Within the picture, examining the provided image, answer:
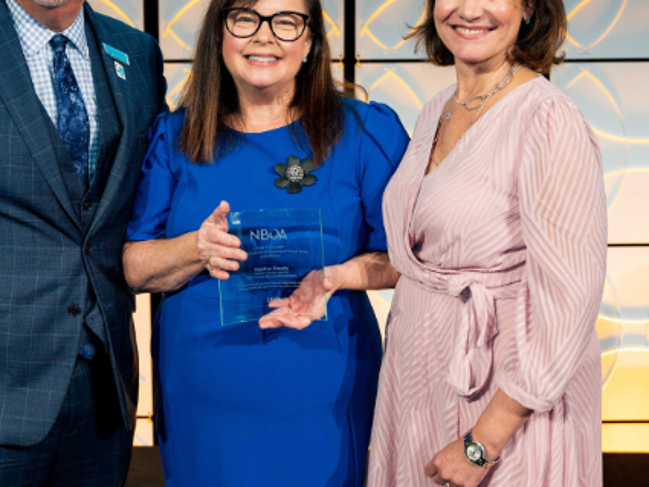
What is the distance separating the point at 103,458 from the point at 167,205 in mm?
655

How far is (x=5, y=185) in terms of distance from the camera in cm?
172

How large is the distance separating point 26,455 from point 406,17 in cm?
273

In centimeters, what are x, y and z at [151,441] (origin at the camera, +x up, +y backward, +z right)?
(-102, -411, -89)

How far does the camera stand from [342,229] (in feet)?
6.26

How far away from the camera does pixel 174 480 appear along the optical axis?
78.9 inches

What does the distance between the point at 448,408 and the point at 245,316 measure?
481 millimetres

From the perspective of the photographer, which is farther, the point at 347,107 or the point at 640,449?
the point at 640,449

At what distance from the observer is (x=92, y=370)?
1.91 metres

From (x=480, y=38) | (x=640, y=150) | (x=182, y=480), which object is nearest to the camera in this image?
(x=480, y=38)

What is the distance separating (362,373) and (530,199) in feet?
2.18

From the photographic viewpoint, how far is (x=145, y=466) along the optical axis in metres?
3.82

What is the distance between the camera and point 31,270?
1.78 metres

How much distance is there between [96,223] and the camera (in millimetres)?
1819

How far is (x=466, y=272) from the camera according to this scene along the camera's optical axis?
1645 mm

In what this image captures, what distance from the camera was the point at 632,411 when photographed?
4176 mm

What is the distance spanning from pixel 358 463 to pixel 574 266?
782 millimetres

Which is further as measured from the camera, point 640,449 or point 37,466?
point 640,449

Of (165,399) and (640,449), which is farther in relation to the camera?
(640,449)

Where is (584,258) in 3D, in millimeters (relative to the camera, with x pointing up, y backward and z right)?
(-26, -1493, 466)

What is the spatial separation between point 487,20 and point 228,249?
0.71 metres

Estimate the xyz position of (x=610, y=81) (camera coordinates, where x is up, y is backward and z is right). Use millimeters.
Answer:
(774, -3916, 1355)

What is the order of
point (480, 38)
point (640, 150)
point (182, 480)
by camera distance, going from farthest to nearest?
point (640, 150) > point (182, 480) > point (480, 38)
